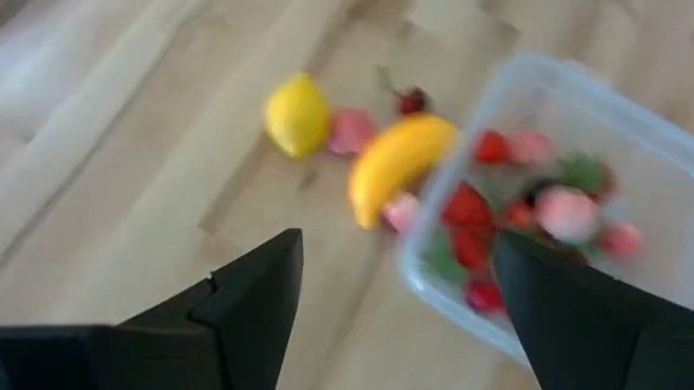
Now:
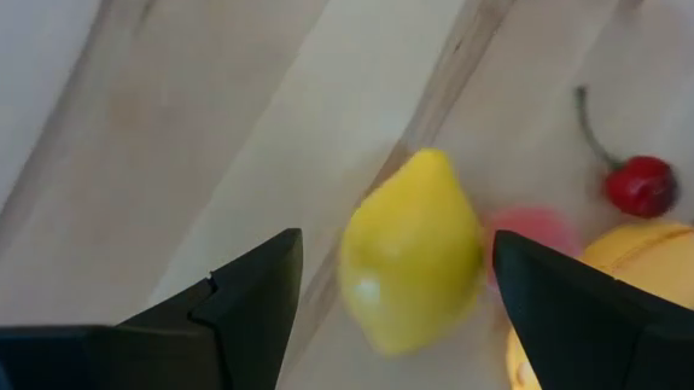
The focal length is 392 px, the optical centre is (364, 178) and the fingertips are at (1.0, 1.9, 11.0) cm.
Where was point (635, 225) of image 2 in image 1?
[413, 120]
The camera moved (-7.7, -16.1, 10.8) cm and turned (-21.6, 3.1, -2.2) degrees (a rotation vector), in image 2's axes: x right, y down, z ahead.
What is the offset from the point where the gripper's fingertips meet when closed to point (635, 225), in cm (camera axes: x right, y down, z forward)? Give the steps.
Match in image 1: (413, 120)
Lens distortion: small
Corrected for the turn = (413, 120) rotated by (21.6, -3.1, 2.2) degrees = (402, -46)
Shift in y = -46 - 225 = -271 px
Pixels from centre = -46 - 178 = -224 px
Depth = (focal length * move down - pixels from centre * move ahead) / shift = (392 * (-16.1) - (-224) * 10.8) / (-271) = (-6311.2 - (-2419.2)) / (-271) = -3892 / (-271) = 14.4 cm
Right of the camera = (x - centre x) * depth / focal length = (635 - 364) * 14.4 / 392 = 10.0 cm
Down from the camera = (y - centre y) * depth / focal length = (225 - 178) * 14.4 / 392 = 1.7 cm
From the fingertips = (right, down, depth) - fingertips = (10.0, 1.7, 14.4) - (1.0, 1.9, 11.0) = (9.0, -0.2, 3.4) cm
If I closed now, would that point be between the fingertips? no
